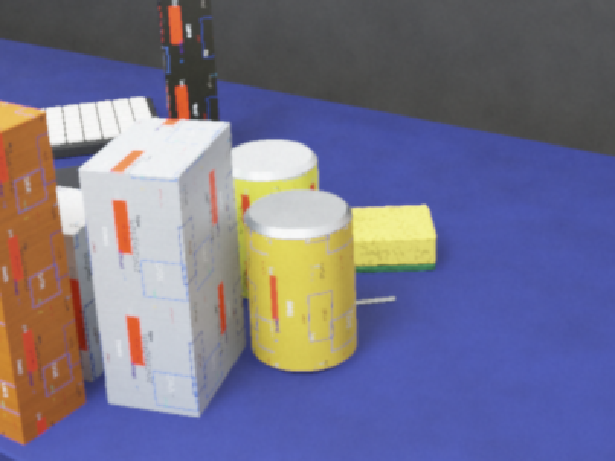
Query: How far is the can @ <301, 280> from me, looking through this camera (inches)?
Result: About 30.7 in.
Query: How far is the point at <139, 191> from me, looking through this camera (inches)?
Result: About 27.9 in.
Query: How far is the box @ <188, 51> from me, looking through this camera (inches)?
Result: About 42.4 in.
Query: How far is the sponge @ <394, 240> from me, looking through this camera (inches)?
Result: About 36.8 in.
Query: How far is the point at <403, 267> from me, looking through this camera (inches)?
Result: About 37.2 in.
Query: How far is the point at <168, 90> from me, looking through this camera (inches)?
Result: About 42.9 in.
